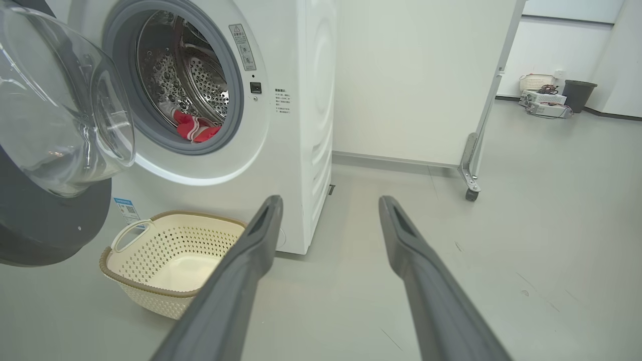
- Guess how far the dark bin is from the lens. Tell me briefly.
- Its depth is about 218.9 cm.
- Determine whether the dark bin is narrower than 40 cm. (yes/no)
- Yes.
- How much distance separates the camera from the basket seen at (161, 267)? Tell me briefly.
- Estimated at 64.7 cm.
